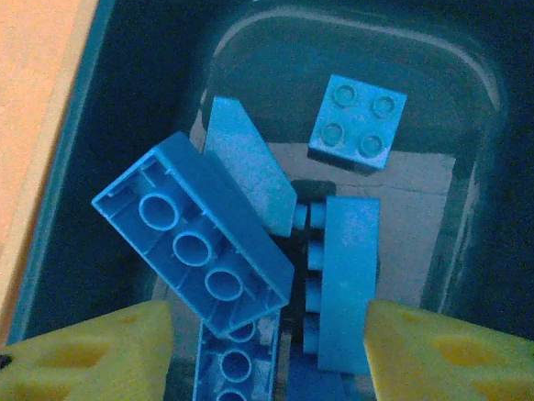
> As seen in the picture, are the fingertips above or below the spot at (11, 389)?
Above.
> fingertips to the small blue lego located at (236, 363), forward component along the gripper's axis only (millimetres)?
Around 28 mm.
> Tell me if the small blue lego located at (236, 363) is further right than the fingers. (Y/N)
N.
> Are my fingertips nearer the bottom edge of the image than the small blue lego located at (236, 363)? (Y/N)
N.
